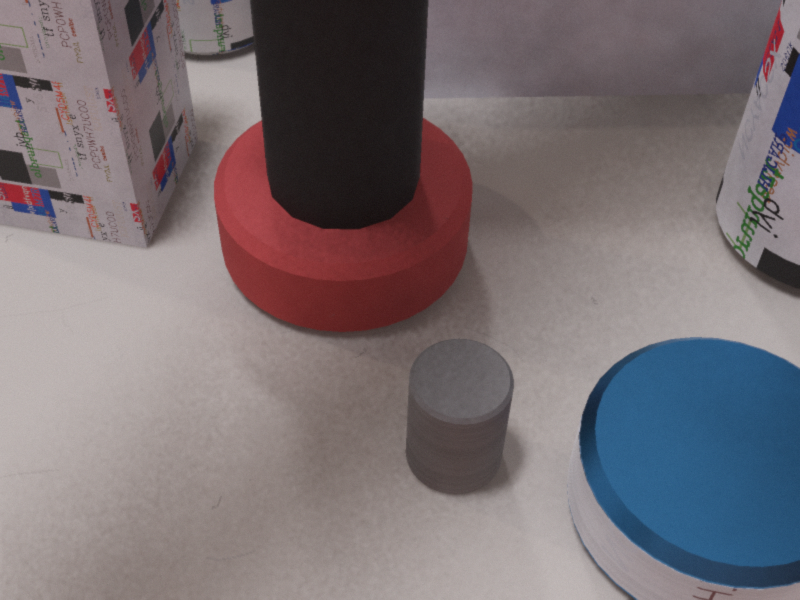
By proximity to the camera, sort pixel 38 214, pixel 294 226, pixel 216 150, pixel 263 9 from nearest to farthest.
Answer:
pixel 263 9
pixel 294 226
pixel 38 214
pixel 216 150

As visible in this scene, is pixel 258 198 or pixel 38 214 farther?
pixel 38 214

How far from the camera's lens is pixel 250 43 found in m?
0.484

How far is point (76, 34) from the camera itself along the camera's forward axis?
340 mm

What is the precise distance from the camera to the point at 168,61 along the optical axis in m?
0.403

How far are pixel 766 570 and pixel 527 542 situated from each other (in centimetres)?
7.2

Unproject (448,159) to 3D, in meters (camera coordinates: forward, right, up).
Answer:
(0.397, 0.017, 0.050)

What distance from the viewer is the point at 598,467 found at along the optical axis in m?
0.317

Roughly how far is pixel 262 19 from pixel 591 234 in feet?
0.528

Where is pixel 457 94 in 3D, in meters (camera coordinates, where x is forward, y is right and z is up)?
(0.470, 0.024, 0.087)

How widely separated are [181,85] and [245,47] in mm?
77

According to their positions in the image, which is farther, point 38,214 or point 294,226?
point 38,214

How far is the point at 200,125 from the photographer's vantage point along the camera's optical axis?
458 millimetres

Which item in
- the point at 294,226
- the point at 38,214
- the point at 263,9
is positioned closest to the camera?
the point at 263,9

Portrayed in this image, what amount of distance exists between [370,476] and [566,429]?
67 mm

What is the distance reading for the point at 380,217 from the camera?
1.228 feet

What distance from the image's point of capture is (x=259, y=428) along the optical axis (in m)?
0.364

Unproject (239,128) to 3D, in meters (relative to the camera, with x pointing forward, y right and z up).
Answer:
(0.457, -0.066, 0.070)

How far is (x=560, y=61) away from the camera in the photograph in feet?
1.508

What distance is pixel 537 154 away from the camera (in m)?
0.451

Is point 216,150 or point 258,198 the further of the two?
point 216,150

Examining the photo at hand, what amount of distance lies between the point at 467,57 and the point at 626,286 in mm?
120

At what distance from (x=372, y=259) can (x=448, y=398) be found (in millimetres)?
64
